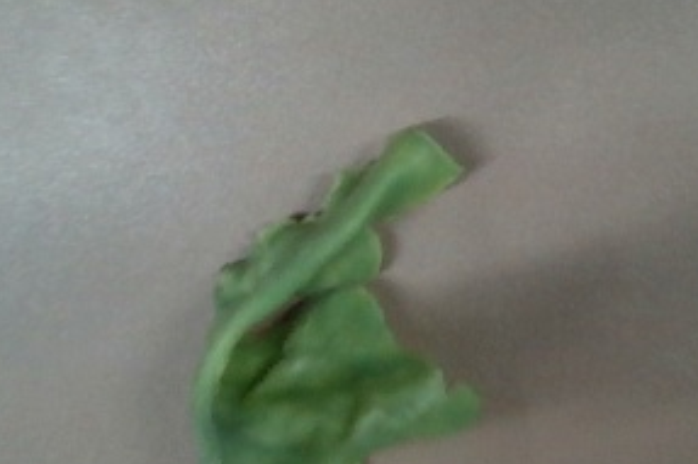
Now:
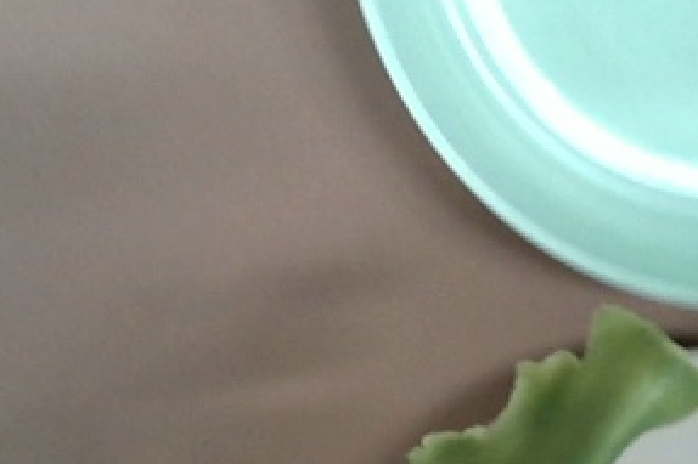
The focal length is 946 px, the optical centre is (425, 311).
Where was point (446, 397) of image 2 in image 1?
out of view
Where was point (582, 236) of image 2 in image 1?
out of view
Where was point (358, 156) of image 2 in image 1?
out of view
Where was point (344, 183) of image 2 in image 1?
out of view
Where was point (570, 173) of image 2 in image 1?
out of view
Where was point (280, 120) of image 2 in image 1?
out of view
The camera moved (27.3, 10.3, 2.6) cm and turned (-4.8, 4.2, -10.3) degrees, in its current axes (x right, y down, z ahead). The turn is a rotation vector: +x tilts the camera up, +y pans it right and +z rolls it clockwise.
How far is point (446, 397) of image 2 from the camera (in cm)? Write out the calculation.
In image 1: out of view, so can't triangulate
Estimated depth ≈ 26.2 cm
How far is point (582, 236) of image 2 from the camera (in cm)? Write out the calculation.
In image 1: out of view, so can't triangulate
Estimated depth ≈ 21.8 cm
